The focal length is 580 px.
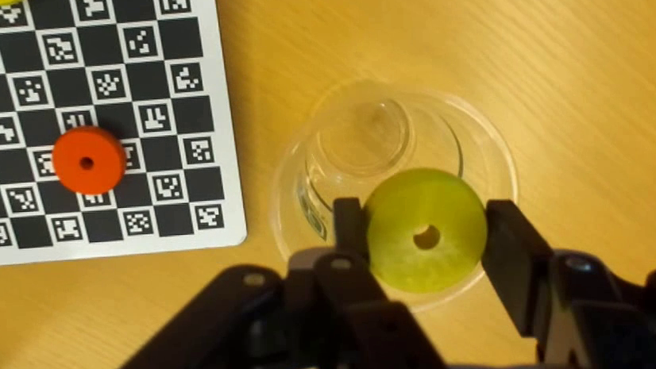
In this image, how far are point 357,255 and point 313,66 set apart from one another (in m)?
0.198

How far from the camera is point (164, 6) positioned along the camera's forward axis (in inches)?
11.02

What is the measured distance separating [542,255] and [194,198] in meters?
0.225

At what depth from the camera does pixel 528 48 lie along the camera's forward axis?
31.3 centimetres

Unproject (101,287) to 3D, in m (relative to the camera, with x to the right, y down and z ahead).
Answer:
(-0.136, 0.062, 0.350)

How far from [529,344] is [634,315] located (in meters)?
0.293

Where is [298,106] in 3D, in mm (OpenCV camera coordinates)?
(-16, -43, 318)

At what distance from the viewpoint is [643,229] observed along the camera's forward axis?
35.4 cm

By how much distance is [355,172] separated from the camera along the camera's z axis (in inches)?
12.90

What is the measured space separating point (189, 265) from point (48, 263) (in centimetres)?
8.2

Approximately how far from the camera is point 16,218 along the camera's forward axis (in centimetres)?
32.3

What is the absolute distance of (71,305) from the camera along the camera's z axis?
1.159ft

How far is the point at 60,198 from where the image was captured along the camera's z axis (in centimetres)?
31.9

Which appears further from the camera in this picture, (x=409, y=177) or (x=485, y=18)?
(x=485, y=18)

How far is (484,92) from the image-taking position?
0.320 metres

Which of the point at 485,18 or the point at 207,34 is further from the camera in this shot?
the point at 485,18

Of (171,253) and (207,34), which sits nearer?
(207,34)
